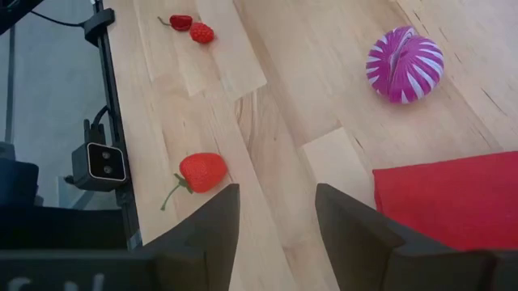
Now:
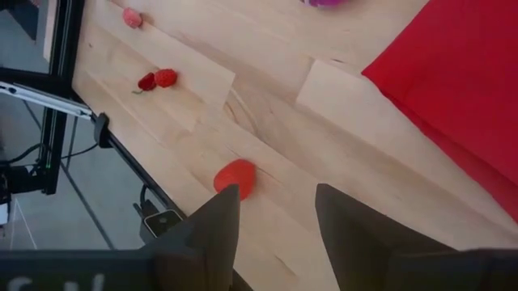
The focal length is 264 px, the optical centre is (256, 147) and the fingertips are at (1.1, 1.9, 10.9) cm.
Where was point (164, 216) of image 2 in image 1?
[109, 151]
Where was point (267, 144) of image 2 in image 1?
[251, 160]
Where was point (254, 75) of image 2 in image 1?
[282, 97]
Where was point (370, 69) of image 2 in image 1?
[381, 173]
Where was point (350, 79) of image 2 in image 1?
[358, 166]
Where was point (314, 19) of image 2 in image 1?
[362, 96]
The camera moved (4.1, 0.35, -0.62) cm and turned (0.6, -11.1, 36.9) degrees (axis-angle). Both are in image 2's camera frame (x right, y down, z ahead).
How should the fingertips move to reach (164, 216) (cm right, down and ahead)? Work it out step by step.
Match in image 1: (109, 151)
Lens distortion: small
With the camera's turn undone = (109, 151) rotated by (-0.6, 11.1, -36.9) degrees = (196, 219)
Shift in x = 196 - 164 = 32 px
Pixels from centre = 196 - 256 = -60 px
Depth = (focal length * move right - pixels from centre * move ahead) / shift = (264 * 4.1 - (-60) * (-0.62)) / 32 = (1082.4 - 37.2) / 32 = 1045.2 / 32 = 32.7 cm
Right of the camera = (x - centre x) * depth / focal length = (164 - 256) * 32.7 / 264 = -11.4 cm
Down from the camera = (y - centre y) * depth / focal length = (216 - 147) * 32.7 / 264 = 8.5 cm
Offset = (right, down, depth) - fingertips = (-11.4, 8.5, 32.7) - (1.1, 1.9, 10.9) = (-12.5, 6.6, 21.8) cm
Would the fingertips close on that exact spot? no
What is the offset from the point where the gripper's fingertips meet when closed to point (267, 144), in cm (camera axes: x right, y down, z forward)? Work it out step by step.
Match in image 1: (251, 160)
Lens distortion: small
With the camera's turn undone = (251, 160) rotated by (-0.6, 11.1, -36.9) degrees = (309, 147)
Shift in x = 309 - 267 = 42 px
Pixels from centre = 309 - 256 = 53 px
Depth = (focal length * move right - pixels from centre * move ahead) / shift = (264 * 4.1 - 53 * (-0.62)) / 42 = (1082.4 - (-32.86)) / 42 = 1115.26 / 42 = 26.6 cm
Right of the camera = (x - centre x) * depth / focal length = (267 - 256) * 26.6 / 264 = 1.1 cm
Down from the camera = (y - centre y) * depth / focal length = (144 - 147) * 26.6 / 264 = -0.3 cm
Offset = (right, down, depth) - fingertips = (1.1, -0.3, 26.6) - (1.1, 1.9, 10.9) = (0.0, -2.2, 15.7) cm
Would the fingertips close on that exact spot? no
